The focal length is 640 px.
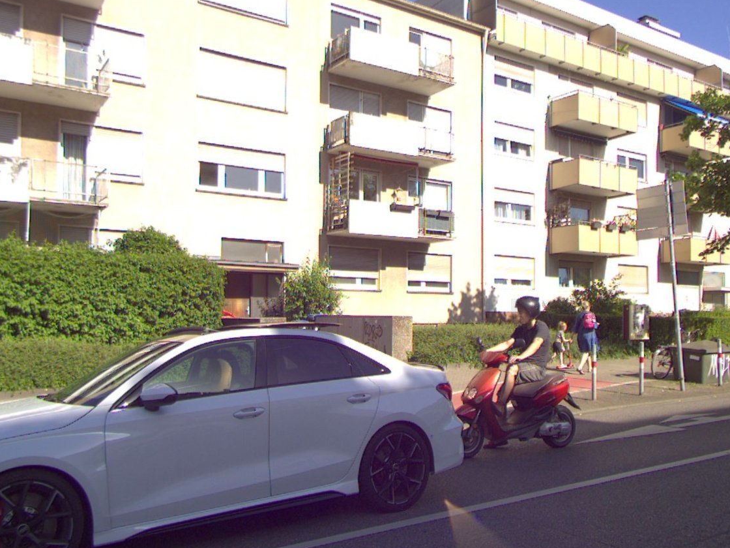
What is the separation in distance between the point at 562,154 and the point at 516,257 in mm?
4818

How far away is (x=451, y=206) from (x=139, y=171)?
36.5ft

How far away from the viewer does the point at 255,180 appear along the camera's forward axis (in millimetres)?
20462

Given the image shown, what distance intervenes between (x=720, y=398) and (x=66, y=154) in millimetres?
16528

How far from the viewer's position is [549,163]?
1132 inches

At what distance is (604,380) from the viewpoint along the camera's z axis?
522 inches

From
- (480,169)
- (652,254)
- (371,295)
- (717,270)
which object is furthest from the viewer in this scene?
(717,270)

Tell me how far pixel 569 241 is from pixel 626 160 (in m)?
9.80

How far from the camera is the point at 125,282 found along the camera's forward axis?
13599mm

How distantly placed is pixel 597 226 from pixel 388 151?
35.6 feet

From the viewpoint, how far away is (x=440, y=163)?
25.4 metres

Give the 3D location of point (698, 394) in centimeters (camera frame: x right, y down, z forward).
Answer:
(593, 207, 1169)

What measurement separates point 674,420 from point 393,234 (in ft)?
50.6

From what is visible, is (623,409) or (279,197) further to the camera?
(279,197)

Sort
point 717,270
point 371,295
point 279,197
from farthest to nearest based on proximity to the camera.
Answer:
point 717,270 → point 371,295 → point 279,197

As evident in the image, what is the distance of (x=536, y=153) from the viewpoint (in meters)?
28.7

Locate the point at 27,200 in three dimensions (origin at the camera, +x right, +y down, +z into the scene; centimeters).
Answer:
(-846, -176, 1573)

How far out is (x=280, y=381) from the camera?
4482 mm

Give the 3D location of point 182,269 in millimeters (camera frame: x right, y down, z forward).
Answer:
(-4137, -96, 14381)

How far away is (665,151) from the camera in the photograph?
111 feet

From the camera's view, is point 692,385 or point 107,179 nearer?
point 692,385

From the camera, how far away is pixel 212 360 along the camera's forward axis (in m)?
4.61

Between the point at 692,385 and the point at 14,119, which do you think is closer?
the point at 692,385
